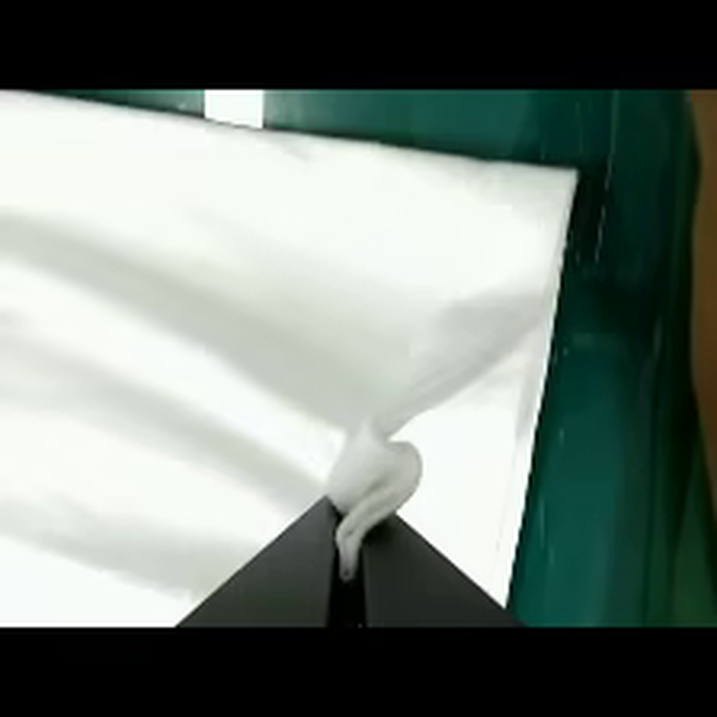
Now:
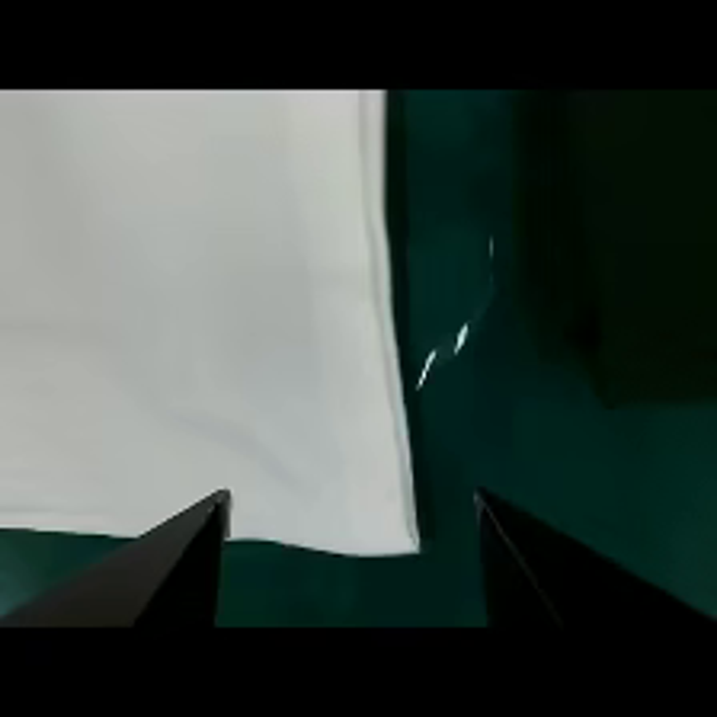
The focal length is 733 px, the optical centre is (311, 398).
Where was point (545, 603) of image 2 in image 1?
on the gripper
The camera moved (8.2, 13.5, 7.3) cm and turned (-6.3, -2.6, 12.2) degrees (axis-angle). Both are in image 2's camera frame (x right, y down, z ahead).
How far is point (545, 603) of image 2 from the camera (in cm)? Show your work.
Same point in image 1: it moves with the camera, so can't triangulate
Depth ≈ 12.2 cm
